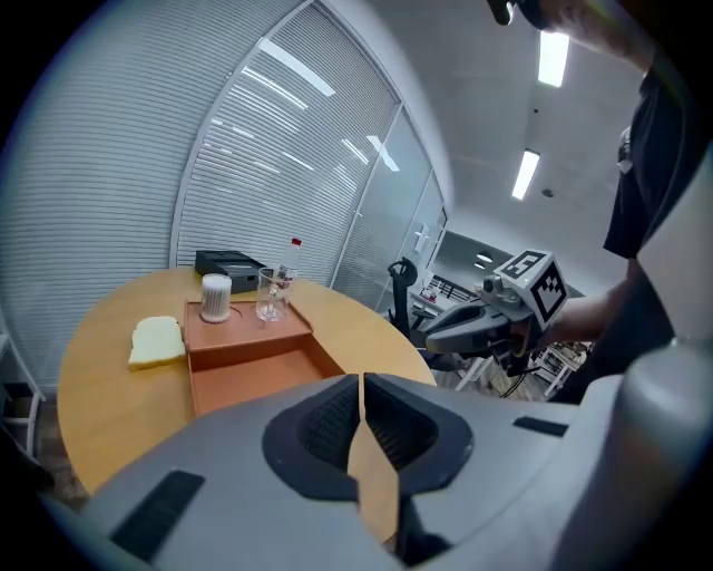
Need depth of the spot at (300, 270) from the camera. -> 112.6 centimeters
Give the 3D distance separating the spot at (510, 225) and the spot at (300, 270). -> 420.9 centimeters
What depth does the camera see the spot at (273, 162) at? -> 67.8 centimeters
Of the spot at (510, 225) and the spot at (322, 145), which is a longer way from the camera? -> The spot at (510, 225)
